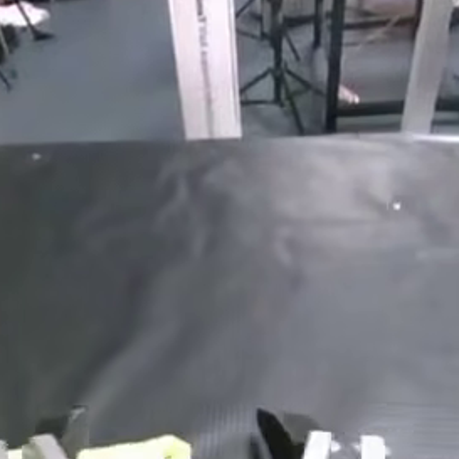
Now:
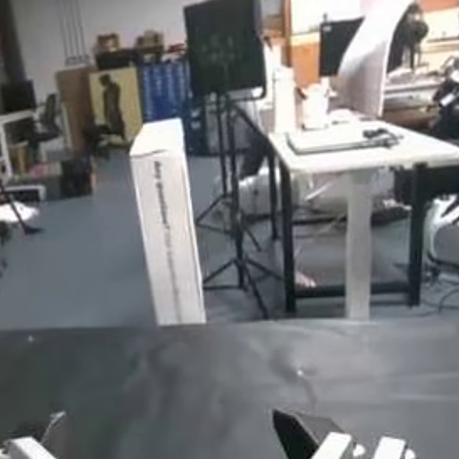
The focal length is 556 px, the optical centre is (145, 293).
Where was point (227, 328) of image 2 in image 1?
[291, 143]
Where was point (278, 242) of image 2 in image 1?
[320, 50]
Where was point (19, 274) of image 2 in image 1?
[30, 86]
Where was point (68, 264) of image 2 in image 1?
[84, 75]
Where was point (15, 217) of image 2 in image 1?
[24, 20]
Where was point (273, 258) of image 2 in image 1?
[313, 69]
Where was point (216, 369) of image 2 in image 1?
[278, 197]
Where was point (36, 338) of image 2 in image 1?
[43, 154]
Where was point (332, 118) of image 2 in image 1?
out of view
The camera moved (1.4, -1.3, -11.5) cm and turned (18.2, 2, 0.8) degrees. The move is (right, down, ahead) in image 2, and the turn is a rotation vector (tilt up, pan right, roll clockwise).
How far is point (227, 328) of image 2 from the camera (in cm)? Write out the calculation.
Match in image 1: (291, 143)
Lens distortion: small
Without the rotation = (291, 143) rotated by (-18.2, -2, -0.8) degrees = (265, 322)
Disparity in x = 265 - 227 = 38 px
Pixels from centre = 265 - 145 = 120 px
Depth = (focal length * move right - pixels from centre * move ahead) / disparity = (556 * 1.4 - 120 * (-11.5)) / 38 = (778.4 - (-1380)) / 38 = 2158.4 / 38 = 56.8 cm
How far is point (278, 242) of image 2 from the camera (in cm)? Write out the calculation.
Match in image 1: (320, 50)
Lens distortion: small
Without the rotation = (320, 50) rotated by (-18.2, -2, -0.8) degrees = (284, 240)
Disparity in x = 284 - 278 = 6 px, too small to triangulate
Depth ~ 315.4 cm
